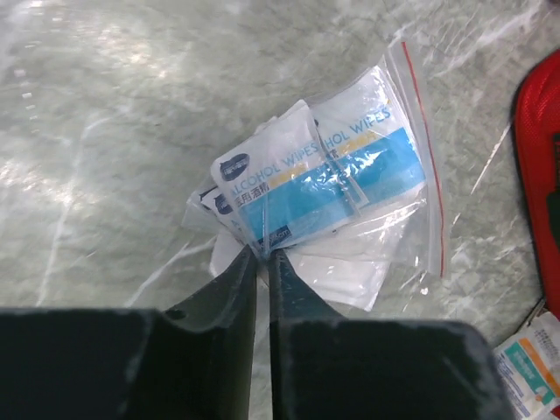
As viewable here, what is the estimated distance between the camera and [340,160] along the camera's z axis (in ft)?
0.535

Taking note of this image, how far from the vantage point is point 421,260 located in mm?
237

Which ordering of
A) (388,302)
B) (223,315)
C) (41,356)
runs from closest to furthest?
(41,356)
(223,315)
(388,302)

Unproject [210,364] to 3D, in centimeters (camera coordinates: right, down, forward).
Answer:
(-1.2, 2.7, 6.0)

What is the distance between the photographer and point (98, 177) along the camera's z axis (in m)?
0.159

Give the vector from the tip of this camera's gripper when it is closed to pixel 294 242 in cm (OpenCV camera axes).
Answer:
(1.4, -0.3, 1.9)

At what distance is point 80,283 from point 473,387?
0.182 meters

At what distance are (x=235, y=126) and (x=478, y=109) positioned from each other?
15.9 centimetres

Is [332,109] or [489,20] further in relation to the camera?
[489,20]

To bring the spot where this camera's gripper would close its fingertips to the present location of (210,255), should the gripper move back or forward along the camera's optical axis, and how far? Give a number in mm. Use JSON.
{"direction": "forward", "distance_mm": 37}

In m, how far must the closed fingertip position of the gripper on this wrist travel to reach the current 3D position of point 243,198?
0.030

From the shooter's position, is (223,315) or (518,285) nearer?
(223,315)

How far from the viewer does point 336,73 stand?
0.182 metres

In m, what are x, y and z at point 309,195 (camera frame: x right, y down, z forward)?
(0.014, -0.008, 0.162)

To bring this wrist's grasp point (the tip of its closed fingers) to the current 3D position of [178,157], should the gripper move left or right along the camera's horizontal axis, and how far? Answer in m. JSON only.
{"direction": "left", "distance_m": 0.043}

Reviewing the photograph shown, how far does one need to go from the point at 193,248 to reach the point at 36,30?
117 mm

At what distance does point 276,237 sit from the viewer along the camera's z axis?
16.5cm

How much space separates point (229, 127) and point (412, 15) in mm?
120

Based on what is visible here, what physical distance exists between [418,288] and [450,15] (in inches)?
6.87

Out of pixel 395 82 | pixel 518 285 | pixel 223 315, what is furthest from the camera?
pixel 518 285

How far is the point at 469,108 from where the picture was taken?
0.217 m

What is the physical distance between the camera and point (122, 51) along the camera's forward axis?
5.85 inches

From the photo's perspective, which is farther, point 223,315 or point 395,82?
point 395,82

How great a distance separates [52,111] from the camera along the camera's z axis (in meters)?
0.146

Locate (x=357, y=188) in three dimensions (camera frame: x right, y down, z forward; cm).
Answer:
(3.8, -1.2, 16.7)

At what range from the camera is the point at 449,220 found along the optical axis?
0.236 metres

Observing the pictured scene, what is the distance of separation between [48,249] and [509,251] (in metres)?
0.308
